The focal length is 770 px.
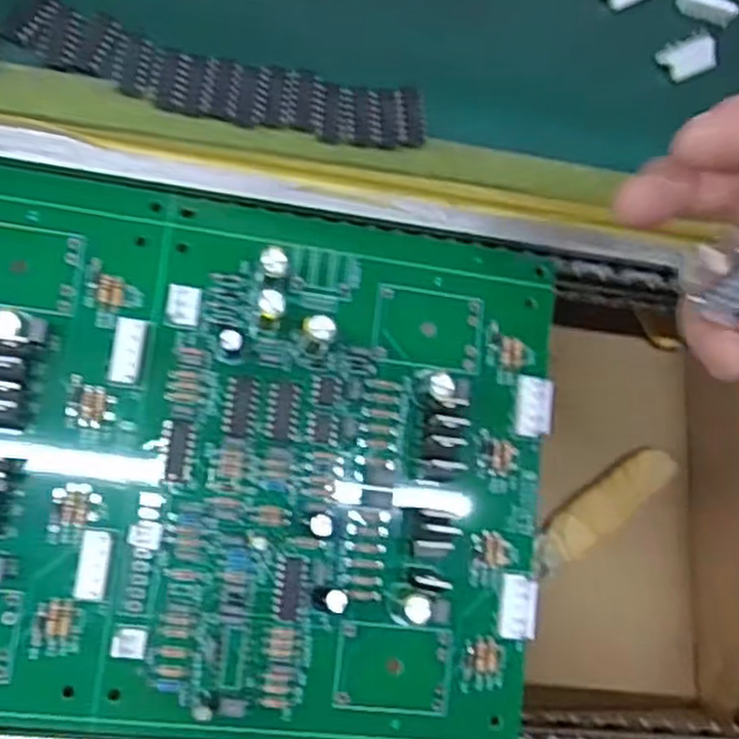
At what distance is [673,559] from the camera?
371 millimetres

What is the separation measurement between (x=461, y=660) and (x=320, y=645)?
0.045 m

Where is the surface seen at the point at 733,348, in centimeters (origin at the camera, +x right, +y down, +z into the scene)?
(8.8, -0.5, 19.0)

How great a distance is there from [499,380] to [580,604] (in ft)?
0.518

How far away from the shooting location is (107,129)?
236mm

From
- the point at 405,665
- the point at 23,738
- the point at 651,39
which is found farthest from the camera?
the point at 651,39

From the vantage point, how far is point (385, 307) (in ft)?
0.840

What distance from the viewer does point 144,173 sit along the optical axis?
0.799 feet

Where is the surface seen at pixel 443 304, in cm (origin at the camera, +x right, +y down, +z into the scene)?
(2.5, -2.2, 26.0)

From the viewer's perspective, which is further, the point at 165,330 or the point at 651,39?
the point at 651,39

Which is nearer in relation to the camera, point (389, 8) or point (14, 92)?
point (14, 92)

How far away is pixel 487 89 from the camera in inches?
11.32

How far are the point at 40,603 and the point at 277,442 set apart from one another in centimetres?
8.4

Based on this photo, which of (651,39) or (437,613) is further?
(651,39)

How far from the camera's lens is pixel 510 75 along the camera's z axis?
28.6 centimetres

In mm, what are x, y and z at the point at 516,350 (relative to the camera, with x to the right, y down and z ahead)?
(49, -6, 261)

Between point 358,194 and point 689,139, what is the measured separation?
106mm

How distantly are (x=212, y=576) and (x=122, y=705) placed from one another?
4.4 centimetres

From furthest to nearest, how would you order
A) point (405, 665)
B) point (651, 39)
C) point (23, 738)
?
point (651, 39) → point (405, 665) → point (23, 738)

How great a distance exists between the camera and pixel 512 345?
26.1 cm

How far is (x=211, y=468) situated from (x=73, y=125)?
114mm

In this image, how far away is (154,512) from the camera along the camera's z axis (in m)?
0.233

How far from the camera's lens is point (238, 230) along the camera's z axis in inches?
9.88
